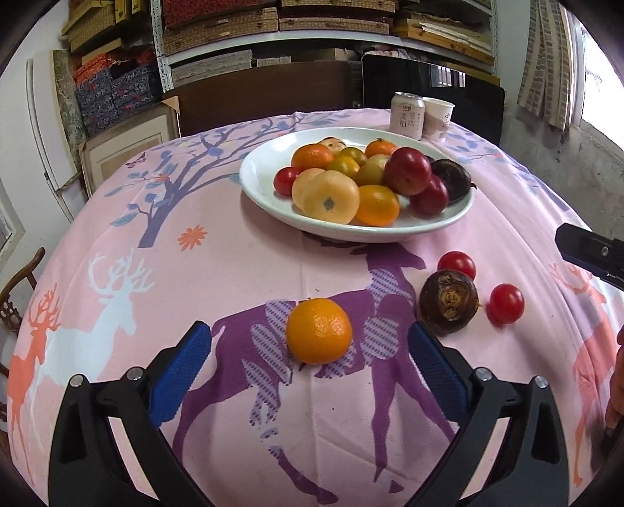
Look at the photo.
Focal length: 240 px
Q: Say the depth of point (x=466, y=284).
A. 386mm
B. 223mm
C. 128mm
A: C
Q: Say the depth of point (x=302, y=184).
A. 198mm
B. 138mm
A: A
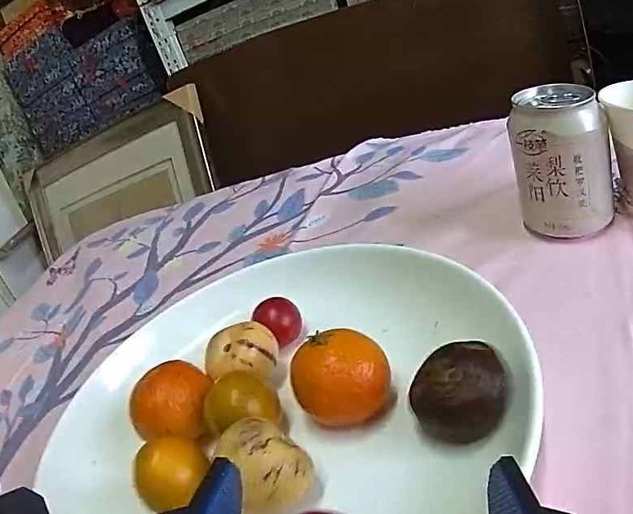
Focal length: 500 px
Q: Say the depth of point (x=99, y=95).
A. 733mm
B. 4209mm
C. 1313mm
D. 2351mm
A: C
Q: Say the depth of point (x=312, y=47).
A. 1457mm
B. 2051mm
C. 1035mm
A: C
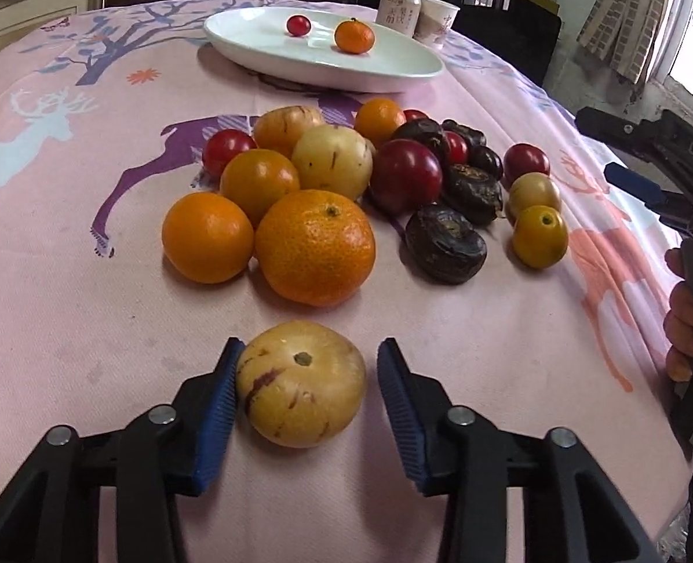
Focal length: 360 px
Q: Say the depth of point (x=28, y=308).
A. 152mm
B. 76mm
C. 108mm
A: C
Q: Say the depth of point (x=385, y=475).
A. 111mm
B. 71mm
A: A
